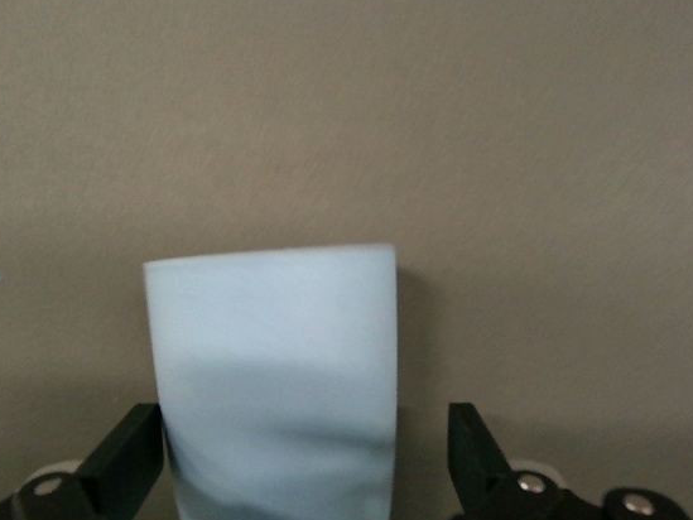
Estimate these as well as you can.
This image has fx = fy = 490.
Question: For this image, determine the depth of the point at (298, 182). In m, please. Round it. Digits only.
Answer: 0.19

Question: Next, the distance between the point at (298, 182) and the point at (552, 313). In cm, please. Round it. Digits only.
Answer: 11

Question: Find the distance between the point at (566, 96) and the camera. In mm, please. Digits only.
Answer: 184

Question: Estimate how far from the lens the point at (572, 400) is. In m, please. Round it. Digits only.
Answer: 0.18

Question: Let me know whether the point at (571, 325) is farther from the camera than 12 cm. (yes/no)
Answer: yes

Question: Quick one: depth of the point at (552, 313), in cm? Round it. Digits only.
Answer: 18

